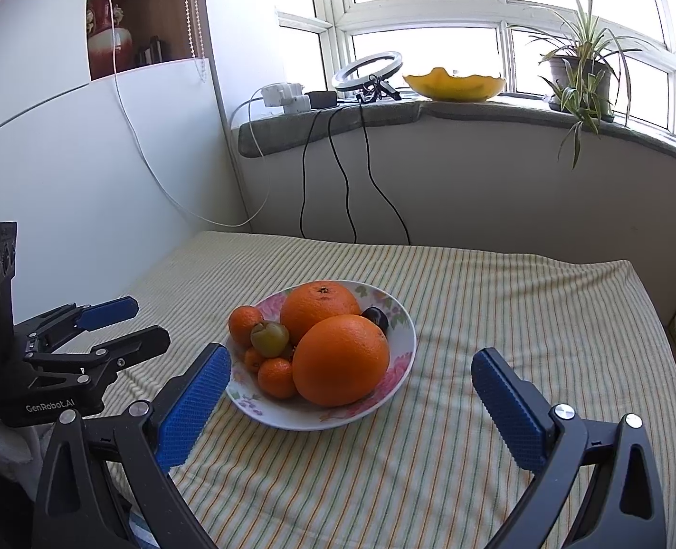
Q: Find the greenish fruit. Give the pixel, then the depth in mm.
A: (269, 336), 231 mm
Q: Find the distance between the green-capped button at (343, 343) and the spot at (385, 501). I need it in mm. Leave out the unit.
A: not found
Q: Work out how far the flowered white bowl is from the camera's viewpoint. I need it in mm. Leave out the unit.
A: 241
Q: Estimate, in the real 3D scene, the distance from the spot at (109, 315) to the spot at (211, 118). I need it in mm. Leave out the unit.
A: 570
Q: Does the yellow bowl or the spot at (218, 486) sit farther from the camera?
A: yellow bowl
Q: Locate the striped cloth and estimate the distance from the camera (mm).
A: (514, 298), 290 mm
